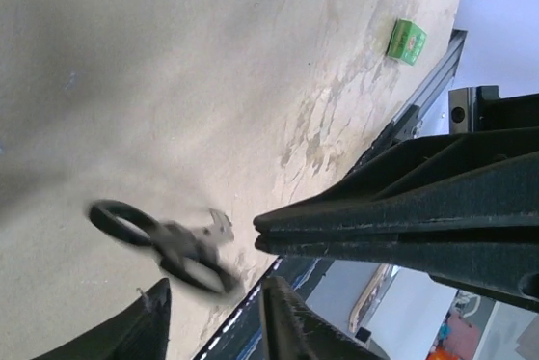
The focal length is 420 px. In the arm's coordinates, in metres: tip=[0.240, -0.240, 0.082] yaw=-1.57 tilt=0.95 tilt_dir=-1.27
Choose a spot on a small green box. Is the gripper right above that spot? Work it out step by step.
Small green box: at (408, 41)
Spot straight below the gripper: (92, 214)
Gap right in the image ≈ 0.355 m
Gap up in the image ≈ 0.025 m
Image right, in the arm's axes = (cos(yaw), sin(yaw)) = (cos(-1.57), sin(-1.57)) = (0.001, -1.000)
Image up, in the arm's axes = (-sin(yaw), cos(yaw)) = (1.000, 0.001)
Move = gap right × image right + gap up × image up = 0.355 × (0.001, -1.000) + 0.025 × (1.000, 0.001) = (0.025, -0.355) m
Goal = tip + move = (0.240, -0.240) + (0.025, -0.355) = (0.265, -0.595) m
Distance to move = √(0.025² + (-0.355)²) = 0.356 m
Lined up (within 0.02 m)? 0.356 ≥ 0.02, so no
